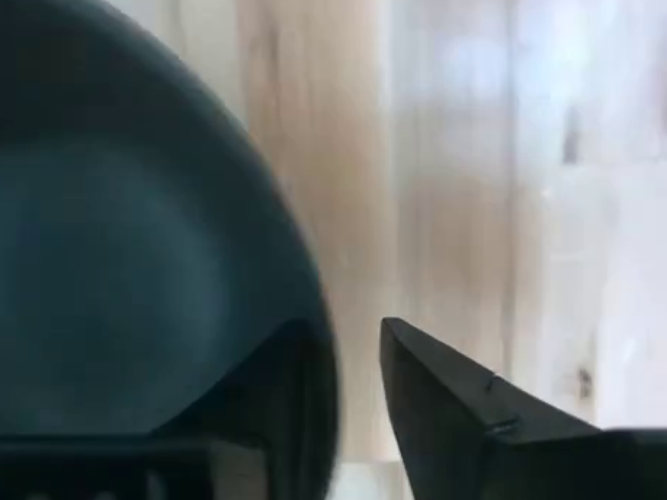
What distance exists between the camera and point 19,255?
13.4 cm

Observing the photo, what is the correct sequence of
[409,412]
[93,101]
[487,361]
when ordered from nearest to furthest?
[409,412], [93,101], [487,361]

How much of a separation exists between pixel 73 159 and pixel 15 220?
0.087 ft

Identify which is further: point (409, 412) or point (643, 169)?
point (643, 169)

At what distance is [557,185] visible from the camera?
0.140 metres

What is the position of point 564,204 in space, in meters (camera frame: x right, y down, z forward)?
(0.066, -0.013, 0.141)

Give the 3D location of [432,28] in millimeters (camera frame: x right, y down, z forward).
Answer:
(27, -60, 131)

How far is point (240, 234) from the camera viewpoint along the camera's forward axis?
0.448ft

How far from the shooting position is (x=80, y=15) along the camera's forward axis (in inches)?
4.97

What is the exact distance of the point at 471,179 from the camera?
5.50 inches

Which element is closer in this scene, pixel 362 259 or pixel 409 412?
pixel 409 412

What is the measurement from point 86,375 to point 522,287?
0.136 m

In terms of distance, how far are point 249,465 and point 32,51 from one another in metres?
0.131

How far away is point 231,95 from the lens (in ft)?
0.444

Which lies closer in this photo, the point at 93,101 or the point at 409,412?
the point at 409,412

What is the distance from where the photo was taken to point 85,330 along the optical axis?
0.455 ft

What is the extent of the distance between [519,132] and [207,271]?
3.82 inches

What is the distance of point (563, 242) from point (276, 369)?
103mm

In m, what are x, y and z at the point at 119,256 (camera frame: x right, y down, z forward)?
(-0.063, 0.002, 0.135)

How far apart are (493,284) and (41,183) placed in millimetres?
137

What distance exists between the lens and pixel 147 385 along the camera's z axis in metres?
0.142

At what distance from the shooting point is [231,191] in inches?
5.28

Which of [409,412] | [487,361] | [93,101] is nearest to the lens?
[409,412]
